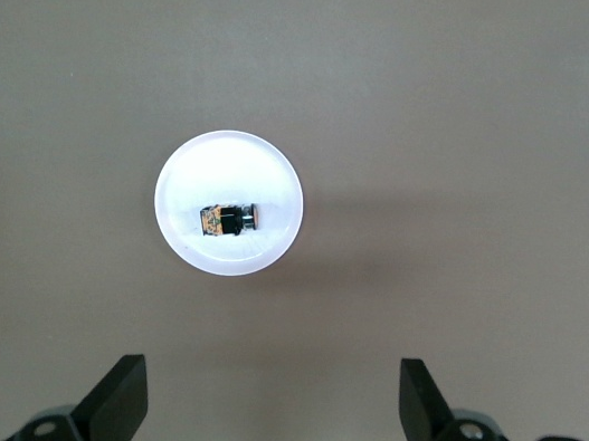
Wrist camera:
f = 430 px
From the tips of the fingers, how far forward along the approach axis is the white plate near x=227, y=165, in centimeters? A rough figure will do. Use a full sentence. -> Measured along the approach axis, the fingertips are short of the white plate near x=227, y=165 by 40 cm.
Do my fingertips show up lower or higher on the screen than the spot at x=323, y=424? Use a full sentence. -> In the camera image, the fingertips appear higher than the spot at x=323, y=424.
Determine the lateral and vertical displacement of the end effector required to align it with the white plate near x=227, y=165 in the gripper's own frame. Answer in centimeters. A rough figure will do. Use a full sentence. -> The alignment correction needed for the white plate near x=227, y=165 in gripper coordinates is 8 cm to the left and 7 cm up.
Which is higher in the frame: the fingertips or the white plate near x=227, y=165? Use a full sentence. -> In the frame, the white plate near x=227, y=165 appears higher than the fingertips.
